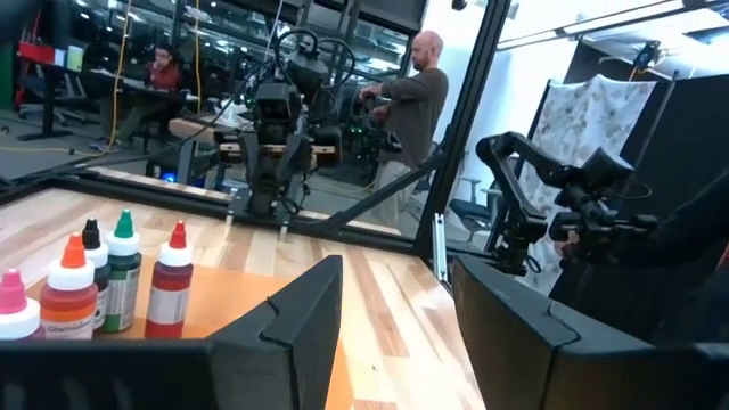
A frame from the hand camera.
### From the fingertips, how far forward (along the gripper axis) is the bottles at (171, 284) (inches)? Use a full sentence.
The axial distance from the jaws to the bottles at (171, 284) is 7.9 inches.

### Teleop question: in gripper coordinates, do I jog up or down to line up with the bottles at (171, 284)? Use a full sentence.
To aim directly at the bottles at (171, 284), the end effector must shift, in its own frame, down.

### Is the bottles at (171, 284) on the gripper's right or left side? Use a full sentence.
From the hand's current position, the bottles at (171, 284) is to the left.

